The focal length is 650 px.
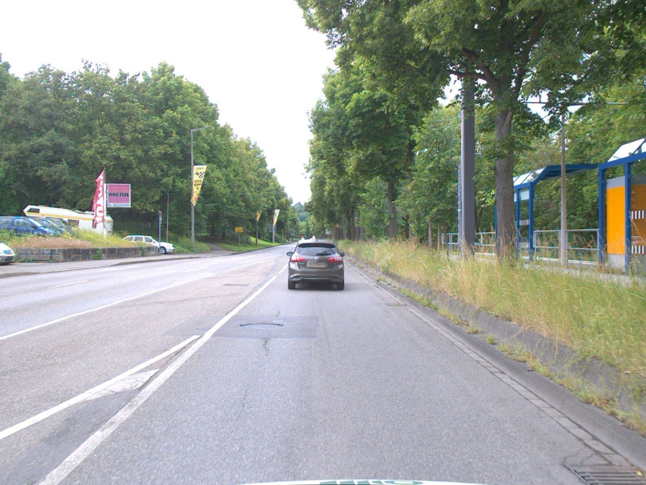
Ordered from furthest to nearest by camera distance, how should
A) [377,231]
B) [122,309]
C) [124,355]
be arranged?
[377,231]
[122,309]
[124,355]

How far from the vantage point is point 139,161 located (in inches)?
2399

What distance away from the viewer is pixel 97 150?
57384mm

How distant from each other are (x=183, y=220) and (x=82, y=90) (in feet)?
47.1

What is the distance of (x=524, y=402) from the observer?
20.6ft

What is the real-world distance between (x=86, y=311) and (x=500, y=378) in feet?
30.4

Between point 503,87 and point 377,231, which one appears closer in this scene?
point 503,87

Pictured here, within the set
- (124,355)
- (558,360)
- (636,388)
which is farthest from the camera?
(124,355)

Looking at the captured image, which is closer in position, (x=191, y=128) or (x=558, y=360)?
(x=558, y=360)

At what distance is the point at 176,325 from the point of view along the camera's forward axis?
11462 mm

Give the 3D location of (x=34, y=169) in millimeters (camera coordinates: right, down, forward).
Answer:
(-25376, -6113, 57829)

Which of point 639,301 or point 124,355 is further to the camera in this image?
point 124,355

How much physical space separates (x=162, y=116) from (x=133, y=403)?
58.7 metres

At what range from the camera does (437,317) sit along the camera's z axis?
40.6ft

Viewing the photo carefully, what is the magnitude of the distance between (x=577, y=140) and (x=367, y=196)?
15.6 metres

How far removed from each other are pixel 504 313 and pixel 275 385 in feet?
14.7

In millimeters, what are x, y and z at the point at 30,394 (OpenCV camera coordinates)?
(-2853, 1408, 6433)

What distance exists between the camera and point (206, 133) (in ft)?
216

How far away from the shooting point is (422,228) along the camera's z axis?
26841 mm

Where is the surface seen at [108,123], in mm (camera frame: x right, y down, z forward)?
(-20007, -10570, 61320)

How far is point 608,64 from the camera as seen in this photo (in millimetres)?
9710

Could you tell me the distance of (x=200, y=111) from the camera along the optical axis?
6520cm

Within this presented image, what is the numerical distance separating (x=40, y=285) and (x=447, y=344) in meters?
14.9
